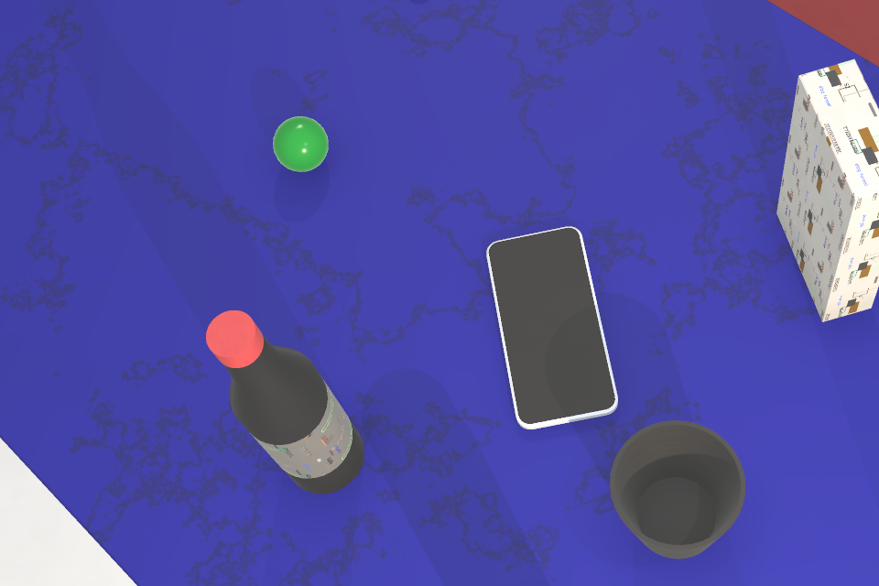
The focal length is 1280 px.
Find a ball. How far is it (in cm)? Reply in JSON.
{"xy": [300, 144], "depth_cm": 102.8}
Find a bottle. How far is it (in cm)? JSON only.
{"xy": [287, 406], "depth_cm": 80.7}
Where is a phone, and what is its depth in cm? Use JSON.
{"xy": [550, 329], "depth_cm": 96.1}
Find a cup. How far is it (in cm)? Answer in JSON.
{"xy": [678, 487], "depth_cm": 90.0}
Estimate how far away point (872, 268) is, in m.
0.872
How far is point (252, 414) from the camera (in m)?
0.809
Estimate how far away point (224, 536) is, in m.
0.942
